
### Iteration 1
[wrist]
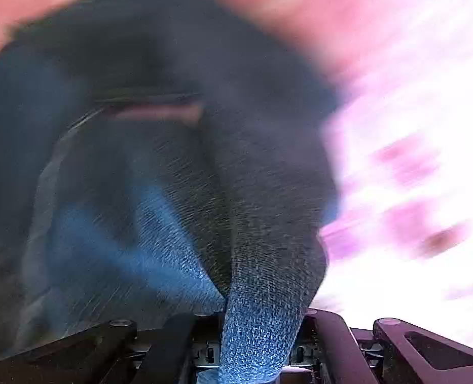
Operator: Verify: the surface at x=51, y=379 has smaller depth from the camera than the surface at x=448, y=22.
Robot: yep
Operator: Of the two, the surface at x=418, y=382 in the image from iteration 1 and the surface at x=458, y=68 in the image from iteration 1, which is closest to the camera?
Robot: the surface at x=418, y=382 in the image from iteration 1
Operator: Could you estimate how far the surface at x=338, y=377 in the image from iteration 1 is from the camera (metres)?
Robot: 0.067 metres

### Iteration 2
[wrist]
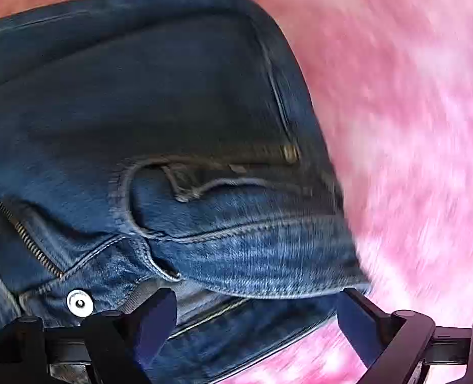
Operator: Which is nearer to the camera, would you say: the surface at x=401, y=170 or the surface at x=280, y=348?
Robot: the surface at x=280, y=348

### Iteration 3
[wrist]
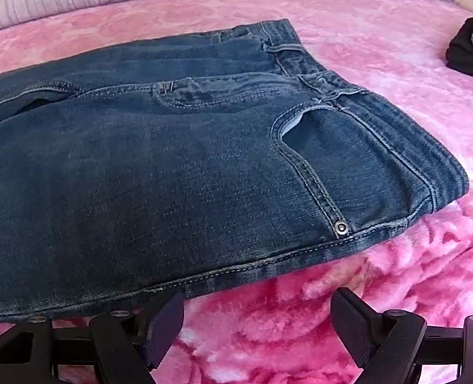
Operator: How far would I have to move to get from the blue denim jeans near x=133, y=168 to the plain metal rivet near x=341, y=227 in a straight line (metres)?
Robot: 0.143 metres

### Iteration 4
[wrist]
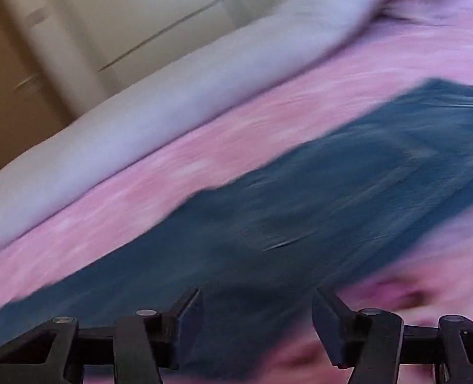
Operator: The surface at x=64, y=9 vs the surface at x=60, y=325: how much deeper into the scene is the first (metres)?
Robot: 1.867 metres
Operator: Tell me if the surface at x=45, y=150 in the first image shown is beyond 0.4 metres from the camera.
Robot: nope
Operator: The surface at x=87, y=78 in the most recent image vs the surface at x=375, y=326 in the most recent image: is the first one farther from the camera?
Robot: yep
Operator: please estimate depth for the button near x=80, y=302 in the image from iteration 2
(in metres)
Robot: 0.193 metres
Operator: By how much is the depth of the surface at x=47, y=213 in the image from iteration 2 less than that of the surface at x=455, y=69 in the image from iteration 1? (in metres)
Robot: 0.084 metres
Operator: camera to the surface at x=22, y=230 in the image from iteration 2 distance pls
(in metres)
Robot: 0.199 metres
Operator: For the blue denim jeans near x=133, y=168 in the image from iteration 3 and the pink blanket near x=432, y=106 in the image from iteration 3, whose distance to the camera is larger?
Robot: the pink blanket
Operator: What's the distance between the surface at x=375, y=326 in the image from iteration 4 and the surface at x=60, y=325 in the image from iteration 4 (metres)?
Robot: 0.080 metres
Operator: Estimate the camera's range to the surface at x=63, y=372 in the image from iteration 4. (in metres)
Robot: 0.063 metres
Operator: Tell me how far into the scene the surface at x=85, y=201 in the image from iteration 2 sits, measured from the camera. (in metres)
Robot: 0.197 metres
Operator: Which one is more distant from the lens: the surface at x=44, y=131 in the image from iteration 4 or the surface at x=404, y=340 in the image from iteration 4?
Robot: the surface at x=44, y=131 in the image from iteration 4
